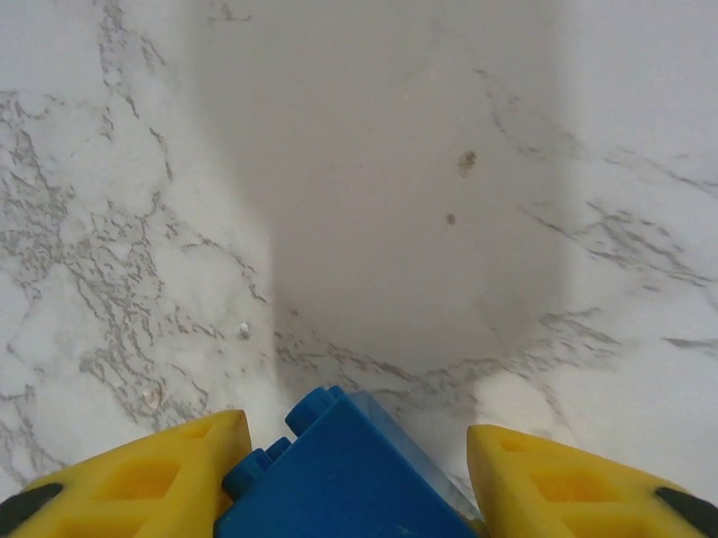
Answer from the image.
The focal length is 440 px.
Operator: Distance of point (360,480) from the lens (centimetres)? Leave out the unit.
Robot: 7.1
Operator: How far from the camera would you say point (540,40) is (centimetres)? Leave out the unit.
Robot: 12.0
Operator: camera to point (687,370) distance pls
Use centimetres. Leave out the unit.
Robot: 9.8
